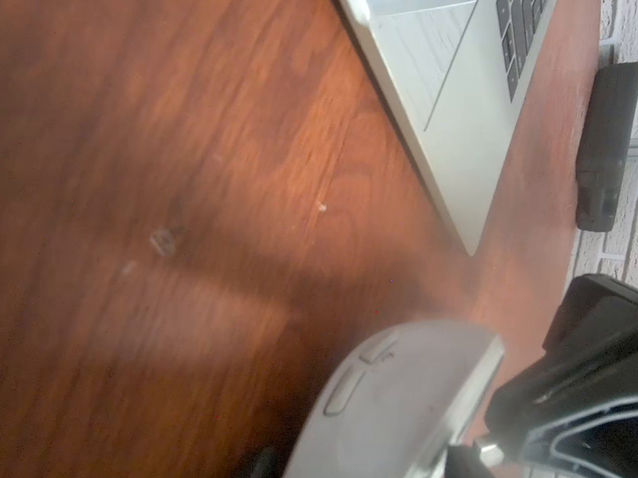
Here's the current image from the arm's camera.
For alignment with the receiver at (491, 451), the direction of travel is right.
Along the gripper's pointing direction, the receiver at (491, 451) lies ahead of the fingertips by 14 mm.
